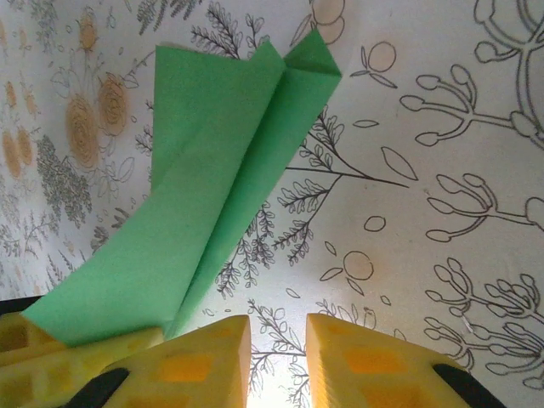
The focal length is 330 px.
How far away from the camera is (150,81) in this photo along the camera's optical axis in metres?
0.14

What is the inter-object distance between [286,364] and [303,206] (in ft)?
0.20

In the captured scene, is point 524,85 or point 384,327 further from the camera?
point 384,327

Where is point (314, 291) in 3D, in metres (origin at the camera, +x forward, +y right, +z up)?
(0.106, 0.013, -0.028)

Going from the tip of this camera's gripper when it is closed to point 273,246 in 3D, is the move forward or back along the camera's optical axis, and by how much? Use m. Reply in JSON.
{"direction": "forward", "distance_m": 0.020}

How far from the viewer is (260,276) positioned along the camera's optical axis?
120 millimetres

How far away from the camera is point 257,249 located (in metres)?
0.12

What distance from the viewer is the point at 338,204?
9.4 centimetres

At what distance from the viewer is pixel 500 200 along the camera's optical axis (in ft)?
0.23

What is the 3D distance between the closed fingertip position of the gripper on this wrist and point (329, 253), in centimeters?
2.6

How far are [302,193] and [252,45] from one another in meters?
0.05

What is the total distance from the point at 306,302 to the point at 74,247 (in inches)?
7.63

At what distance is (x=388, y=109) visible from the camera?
3.17 inches

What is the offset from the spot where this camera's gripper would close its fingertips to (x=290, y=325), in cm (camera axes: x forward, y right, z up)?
(2.3, 0.4, -0.7)

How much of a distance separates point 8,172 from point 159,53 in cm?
25.7

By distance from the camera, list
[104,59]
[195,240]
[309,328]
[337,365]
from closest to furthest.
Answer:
[337,365] < [309,328] < [195,240] < [104,59]

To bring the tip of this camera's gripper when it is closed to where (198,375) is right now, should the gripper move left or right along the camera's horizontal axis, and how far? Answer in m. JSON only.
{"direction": "left", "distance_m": 0.017}

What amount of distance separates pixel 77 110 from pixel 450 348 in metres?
0.21

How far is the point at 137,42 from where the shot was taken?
0.452 ft

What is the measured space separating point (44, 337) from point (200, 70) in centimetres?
11.2

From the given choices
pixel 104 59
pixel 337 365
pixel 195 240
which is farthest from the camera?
pixel 104 59

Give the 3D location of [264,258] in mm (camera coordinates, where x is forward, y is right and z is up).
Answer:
(117, -3, -19)

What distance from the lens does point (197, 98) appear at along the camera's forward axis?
12.0cm

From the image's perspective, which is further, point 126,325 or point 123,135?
point 123,135

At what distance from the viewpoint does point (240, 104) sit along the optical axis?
9.1 centimetres

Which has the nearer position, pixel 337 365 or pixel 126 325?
pixel 337 365

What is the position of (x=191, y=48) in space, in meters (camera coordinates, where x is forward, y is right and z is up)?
(0.119, -0.030, 0.056)
